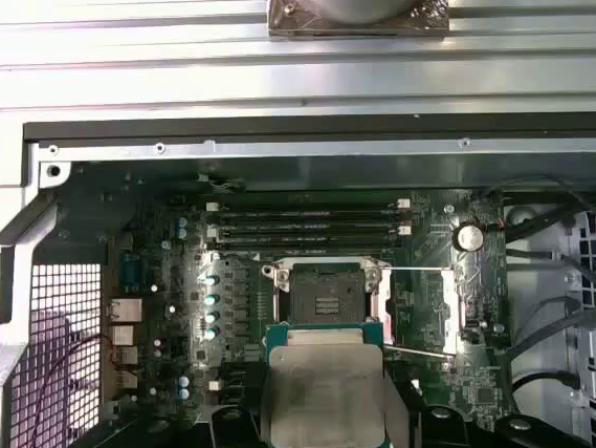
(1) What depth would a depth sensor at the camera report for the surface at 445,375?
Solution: The depth is 12.7 inches.
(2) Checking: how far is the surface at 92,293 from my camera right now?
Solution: Approximately 11.3 inches.
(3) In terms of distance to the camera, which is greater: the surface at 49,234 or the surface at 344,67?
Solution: The farther one is the surface at 344,67.
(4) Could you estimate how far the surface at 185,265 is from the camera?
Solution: Looks like 13.1 inches.
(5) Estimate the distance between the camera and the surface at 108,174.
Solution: Close to 9.8 inches.
